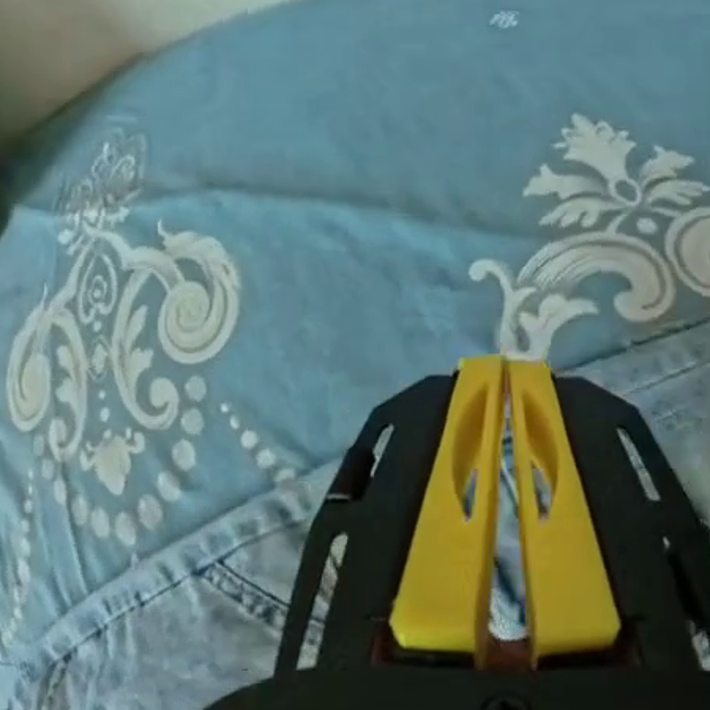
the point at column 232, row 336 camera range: 0.32m
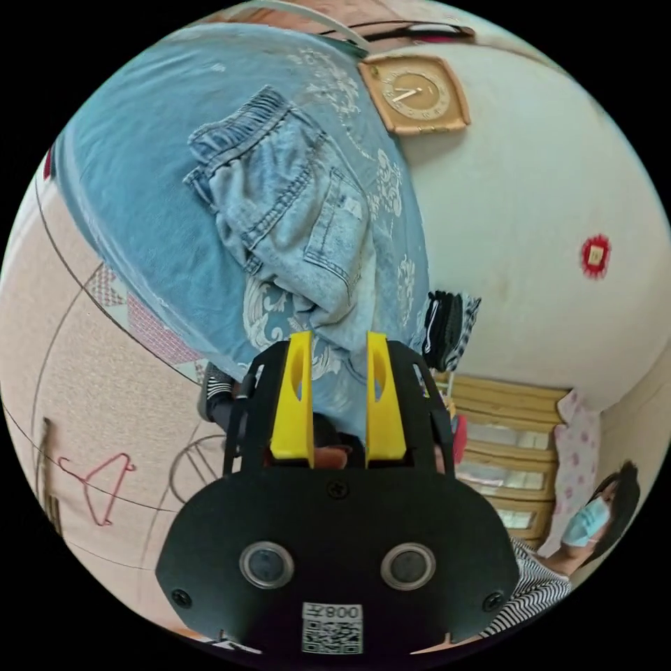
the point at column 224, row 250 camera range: 0.19m
